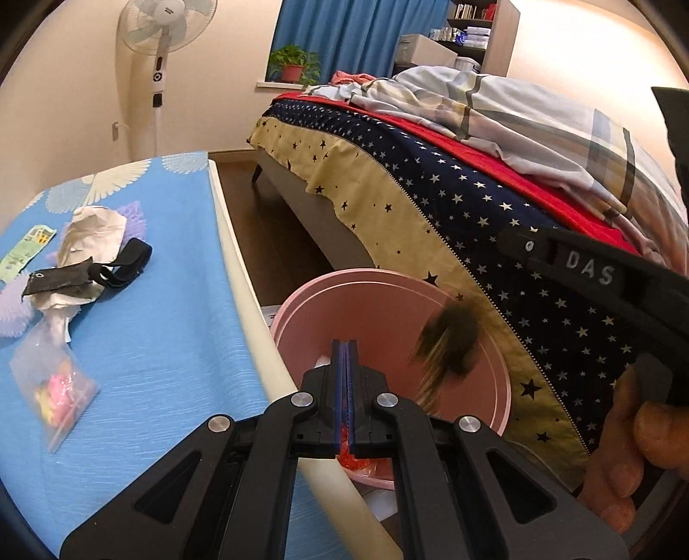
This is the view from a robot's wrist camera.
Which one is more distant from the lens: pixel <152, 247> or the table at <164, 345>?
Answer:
pixel <152, 247>
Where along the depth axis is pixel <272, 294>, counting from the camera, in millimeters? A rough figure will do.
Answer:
about 704 mm
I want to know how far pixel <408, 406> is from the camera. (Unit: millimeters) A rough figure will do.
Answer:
about 74 mm
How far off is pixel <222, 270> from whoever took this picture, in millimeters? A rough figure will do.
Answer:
about 205 mm
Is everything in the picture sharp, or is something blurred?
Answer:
Mostly sharp, with motion blur on the dark item over the bin.
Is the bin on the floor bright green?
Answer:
No, the bin is pink.
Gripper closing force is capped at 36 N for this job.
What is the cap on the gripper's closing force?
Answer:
The closing force is capped at 36 N.
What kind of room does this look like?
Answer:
It looks like a bedroom, with a bed next to a covered table.
